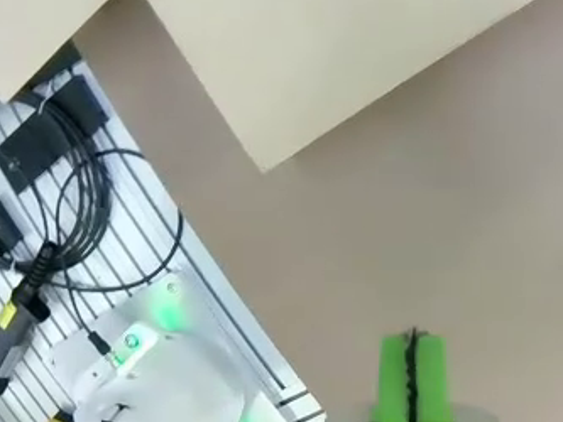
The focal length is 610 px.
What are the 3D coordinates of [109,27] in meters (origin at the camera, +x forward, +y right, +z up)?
(0.446, -0.138, 0.141)

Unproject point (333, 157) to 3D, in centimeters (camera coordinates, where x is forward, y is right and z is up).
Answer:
(43.3, 3.7, 3.8)

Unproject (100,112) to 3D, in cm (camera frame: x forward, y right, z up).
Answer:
(61.7, -19.4, 10.3)

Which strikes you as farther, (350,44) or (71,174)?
(71,174)

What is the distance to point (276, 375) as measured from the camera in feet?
2.153

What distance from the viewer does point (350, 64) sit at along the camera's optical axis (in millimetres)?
303

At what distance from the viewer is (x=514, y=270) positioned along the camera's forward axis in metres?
0.423

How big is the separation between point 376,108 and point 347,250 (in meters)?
0.108

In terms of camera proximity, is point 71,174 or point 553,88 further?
point 71,174

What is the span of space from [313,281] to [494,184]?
15.4 centimetres

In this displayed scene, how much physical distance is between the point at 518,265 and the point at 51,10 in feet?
1.206

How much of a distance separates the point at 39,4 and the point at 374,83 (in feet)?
0.708

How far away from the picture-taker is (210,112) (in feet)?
1.456

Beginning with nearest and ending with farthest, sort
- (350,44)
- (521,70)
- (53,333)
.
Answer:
(350,44) < (521,70) < (53,333)

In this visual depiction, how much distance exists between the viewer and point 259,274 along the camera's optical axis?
0.468 m

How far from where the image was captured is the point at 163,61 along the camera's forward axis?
442mm

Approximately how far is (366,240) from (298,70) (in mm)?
171

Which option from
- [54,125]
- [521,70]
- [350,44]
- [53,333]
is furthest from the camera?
[53,333]

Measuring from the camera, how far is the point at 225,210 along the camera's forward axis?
0.461 metres

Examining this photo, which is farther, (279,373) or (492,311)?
(279,373)

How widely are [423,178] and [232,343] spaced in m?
0.328

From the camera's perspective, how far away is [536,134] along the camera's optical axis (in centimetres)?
39.6

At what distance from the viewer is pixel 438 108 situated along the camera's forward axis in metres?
0.407
